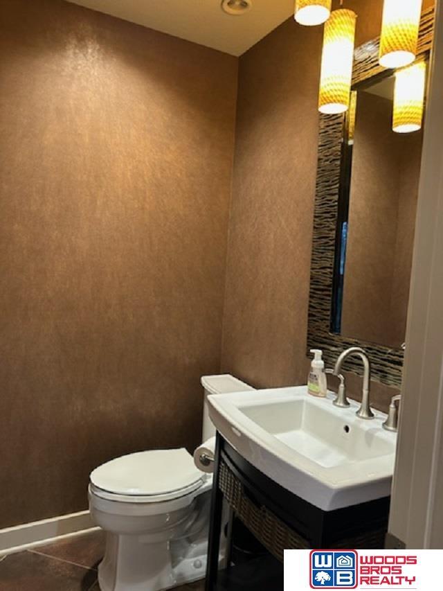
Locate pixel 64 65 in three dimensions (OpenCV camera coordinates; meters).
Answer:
(-0.71, -1.04, 1.89)

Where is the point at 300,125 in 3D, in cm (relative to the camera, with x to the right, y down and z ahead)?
(34, -74, 182)

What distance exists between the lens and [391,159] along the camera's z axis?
1.41m

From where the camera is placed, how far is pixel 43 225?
1.90 m

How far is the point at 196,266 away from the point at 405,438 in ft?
5.75

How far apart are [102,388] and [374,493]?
1458mm

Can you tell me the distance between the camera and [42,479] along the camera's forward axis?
198 cm

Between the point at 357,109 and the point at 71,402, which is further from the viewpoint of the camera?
the point at 71,402

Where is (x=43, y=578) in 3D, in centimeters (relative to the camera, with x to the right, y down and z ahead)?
(-76, 120, 177)

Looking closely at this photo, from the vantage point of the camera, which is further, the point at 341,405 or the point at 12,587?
the point at 12,587

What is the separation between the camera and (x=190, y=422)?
2.30 metres

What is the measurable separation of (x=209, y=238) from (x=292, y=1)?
1128 millimetres

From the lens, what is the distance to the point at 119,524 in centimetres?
159

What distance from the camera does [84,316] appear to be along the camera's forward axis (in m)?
2.01

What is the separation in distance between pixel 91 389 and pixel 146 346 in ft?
1.11

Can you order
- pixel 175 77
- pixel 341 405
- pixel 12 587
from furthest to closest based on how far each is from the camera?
pixel 175 77
pixel 12 587
pixel 341 405

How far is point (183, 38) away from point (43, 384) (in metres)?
1.84

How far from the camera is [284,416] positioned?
1.51 metres

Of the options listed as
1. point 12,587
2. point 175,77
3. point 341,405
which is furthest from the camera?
point 175,77

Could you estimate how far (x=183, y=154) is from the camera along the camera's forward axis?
7.11 feet

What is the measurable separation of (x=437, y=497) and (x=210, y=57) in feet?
7.43

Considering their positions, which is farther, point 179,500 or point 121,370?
point 121,370

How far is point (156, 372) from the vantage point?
219cm
